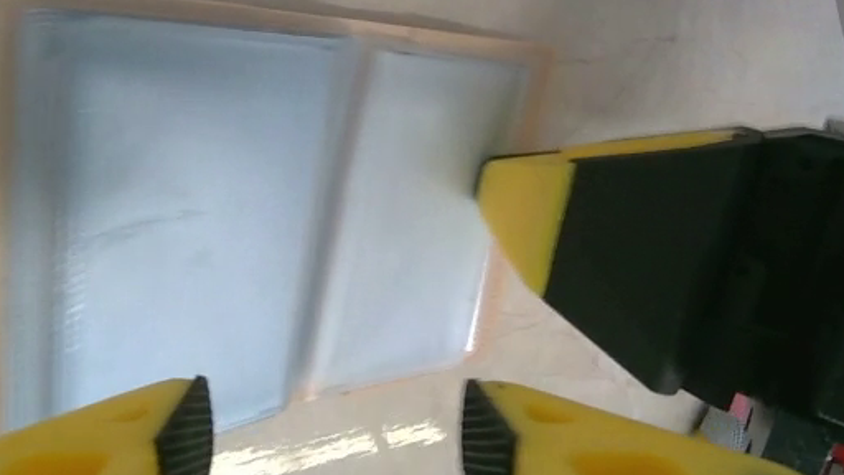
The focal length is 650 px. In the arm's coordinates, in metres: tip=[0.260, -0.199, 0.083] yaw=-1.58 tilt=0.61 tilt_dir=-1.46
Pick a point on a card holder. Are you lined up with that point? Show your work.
Card holder: pixel (177, 216)
Spot straight below the gripper: (165, 236)
Gap right in the image ≈ 0.003 m
Gap up in the image ≈ 0.004 m
Image right, in the arm's axes = (cos(yaw), sin(yaw)) = (cos(-1.58), sin(-1.58)) = (-0.009, -1.000)
Image up, in the arm's axes = (-sin(yaw), cos(yaw)) = (1.000, -0.009)
Move = gap right × image right + gap up × image up = 0.003 × (-0.009, -1.000) + 0.004 × (1.000, -0.009) = (0.004, -0.003) m
Target = tip + move = (0.260, -0.199) + (0.004, -0.003) = (0.264, -0.202) m
Length of the move = √(0.004² + (-0.003)²) = 0.005 m
Lined up (within 0.02 m)? 0.005 < 0.02, so yes
